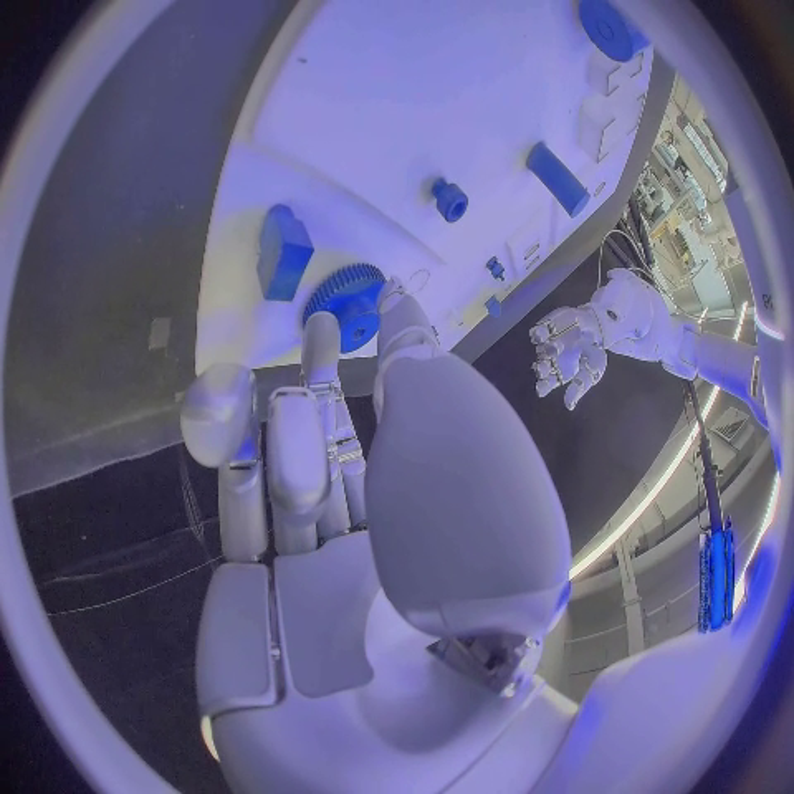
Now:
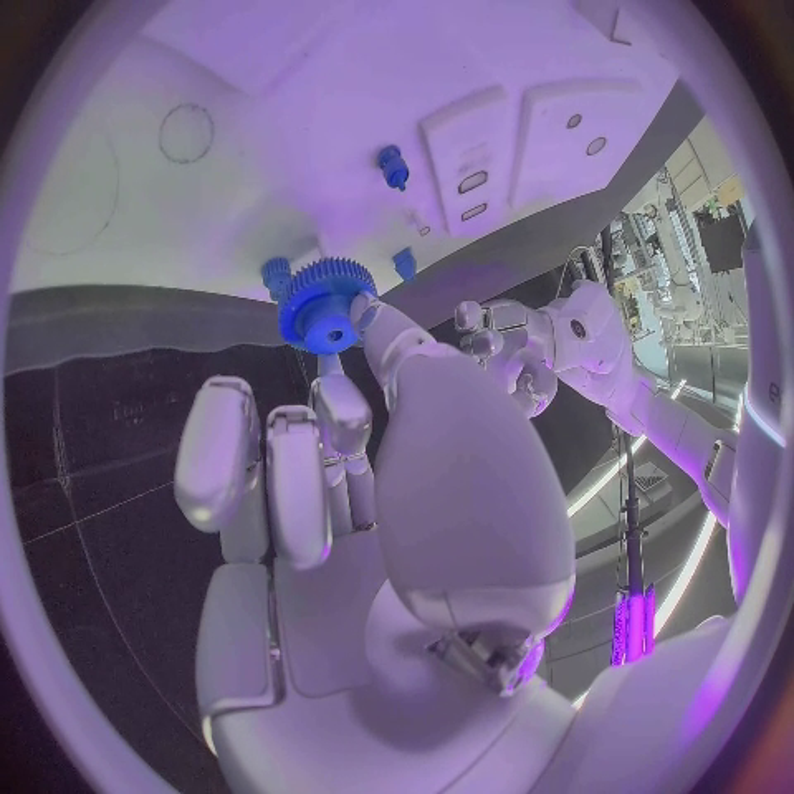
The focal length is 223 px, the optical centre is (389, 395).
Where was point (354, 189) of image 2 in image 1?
[473, 278]
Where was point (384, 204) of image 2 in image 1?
[486, 278]
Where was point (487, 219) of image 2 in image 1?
[540, 257]
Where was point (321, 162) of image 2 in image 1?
[463, 274]
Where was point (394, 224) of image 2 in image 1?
[489, 285]
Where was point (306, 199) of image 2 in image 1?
[452, 291]
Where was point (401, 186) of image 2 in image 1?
[502, 275]
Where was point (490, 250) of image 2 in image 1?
[544, 269]
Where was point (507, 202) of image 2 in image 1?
[551, 243]
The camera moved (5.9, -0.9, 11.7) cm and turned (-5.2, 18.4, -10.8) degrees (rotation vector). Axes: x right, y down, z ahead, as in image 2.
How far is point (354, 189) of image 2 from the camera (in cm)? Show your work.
In image 1: (473, 278)
Lens distortion: too large to triangulate
Depth ≈ 11.1 cm
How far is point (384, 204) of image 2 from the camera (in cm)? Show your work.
In image 1: (486, 278)
Lens distortion: too large to triangulate
Depth ≈ 13.3 cm
